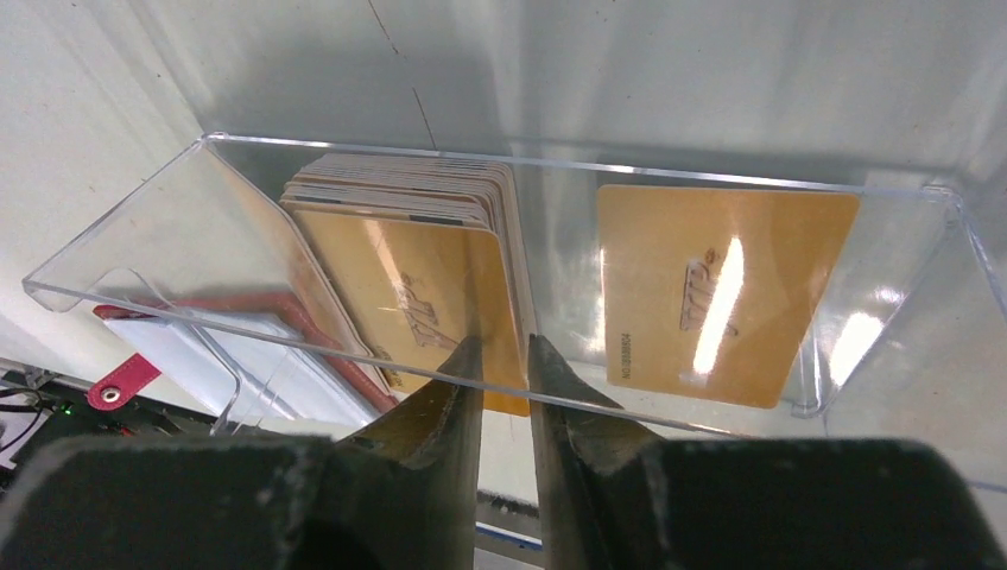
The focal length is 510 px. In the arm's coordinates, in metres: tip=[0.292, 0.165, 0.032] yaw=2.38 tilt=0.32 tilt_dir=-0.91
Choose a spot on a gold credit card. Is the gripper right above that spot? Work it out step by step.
Gold credit card: at (719, 255)
Where the gripper would land: (508, 338)
Offset right in the image ≈ 0.049 m
Offset up in the image ≈ 0.037 m
Image right, in the arm's axes = (cos(yaw), sin(yaw)) = (cos(2.38), sin(2.38)) = (-0.724, 0.690)
Image up, in the arm's axes = (-sin(yaw), cos(yaw)) = (-0.690, -0.724)
Move = offset right × image right + offset up × image up = 0.049 × (-0.724, 0.690) + 0.037 × (-0.690, -0.724) = (-0.061, 0.007) m
Target = tip + move = (0.292, 0.165) + (-0.061, 0.007) = (0.231, 0.172) m
Distance to move = √((-0.061)² + 0.007²) = 0.061 m
Lined up (within 0.02 m)? 0.061 ≥ 0.02, so no
